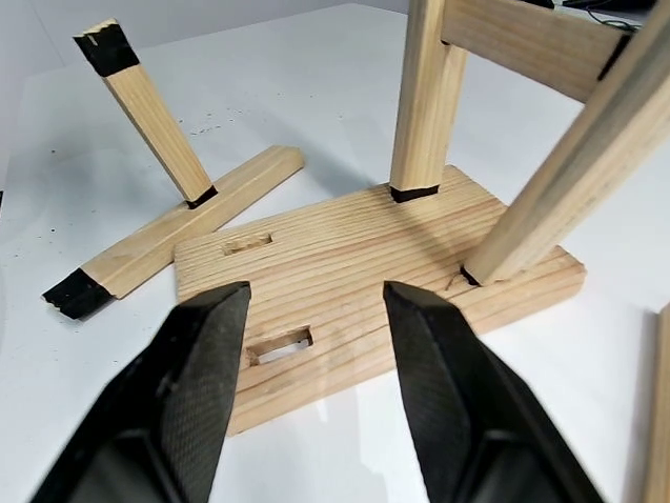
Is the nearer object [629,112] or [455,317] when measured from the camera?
[455,317]

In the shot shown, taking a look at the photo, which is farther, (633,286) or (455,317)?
(633,286)

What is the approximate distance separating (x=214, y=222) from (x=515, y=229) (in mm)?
216

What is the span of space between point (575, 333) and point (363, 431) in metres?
0.135

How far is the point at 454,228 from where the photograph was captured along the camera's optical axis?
21.7 centimetres

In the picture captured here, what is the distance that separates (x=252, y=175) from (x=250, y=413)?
205 millimetres

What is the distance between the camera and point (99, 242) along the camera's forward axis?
0.888ft

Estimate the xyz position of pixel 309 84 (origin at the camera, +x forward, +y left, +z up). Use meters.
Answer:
(0.475, 0.037, 0.239)

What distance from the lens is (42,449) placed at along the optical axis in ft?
0.520

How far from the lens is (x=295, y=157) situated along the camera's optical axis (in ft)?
1.028

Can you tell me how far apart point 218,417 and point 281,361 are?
0.085 metres

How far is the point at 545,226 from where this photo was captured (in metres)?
0.145

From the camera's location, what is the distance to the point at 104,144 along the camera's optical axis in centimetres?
39.0

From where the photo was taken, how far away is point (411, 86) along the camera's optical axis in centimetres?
19.9

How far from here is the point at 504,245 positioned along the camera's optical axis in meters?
0.165

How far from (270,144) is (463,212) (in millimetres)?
230

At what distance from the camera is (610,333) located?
18.3 centimetres

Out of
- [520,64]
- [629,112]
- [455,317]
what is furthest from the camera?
[520,64]

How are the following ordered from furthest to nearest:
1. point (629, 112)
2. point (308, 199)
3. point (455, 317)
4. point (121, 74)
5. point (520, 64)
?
point (308, 199), point (121, 74), point (520, 64), point (629, 112), point (455, 317)

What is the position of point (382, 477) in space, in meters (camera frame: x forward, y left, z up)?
(0.141, -0.022, -0.103)

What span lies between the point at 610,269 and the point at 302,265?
204 millimetres

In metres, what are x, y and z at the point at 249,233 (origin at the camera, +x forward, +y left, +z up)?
(0.231, 0.062, 0.013)

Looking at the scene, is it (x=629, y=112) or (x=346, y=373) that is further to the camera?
(x=346, y=373)
